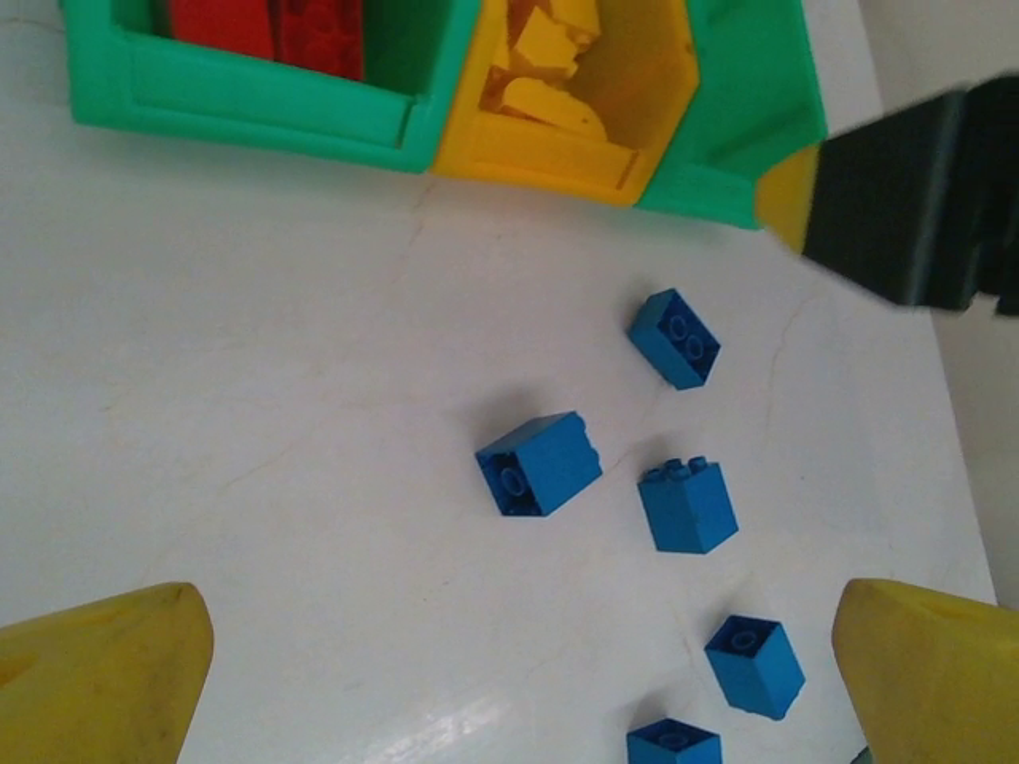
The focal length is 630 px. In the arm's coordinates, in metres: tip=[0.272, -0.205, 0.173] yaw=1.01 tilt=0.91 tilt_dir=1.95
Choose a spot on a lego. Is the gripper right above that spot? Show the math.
Lego: pixel (752, 656)
Where the gripper would land: (249, 572)
Error right in the image ≈ 0.246 m
Error up in the image ≈ -0.050 m
Image right, in the arm's axes = (cos(yaw), sin(yaw)) = (cos(1.01), sin(1.01)) = (0.532, 0.847)
Image up, in the arm's axes = (-sin(yaw), cos(yaw)) = (-0.847, 0.532)
Move = error right × image right + error up × image up = 0.246 × (0.532, 0.847) + (-0.050) × (-0.847, 0.532) = (0.173, 0.182) m
New position = tip + move = (0.272, -0.205) + (0.173, 0.182) = (0.445, -0.023) m
Distance to move = √(0.173² + 0.182²) = 0.251 m
Lined up (within 0.02 m)? 0.251 ≥ 0.02, so no
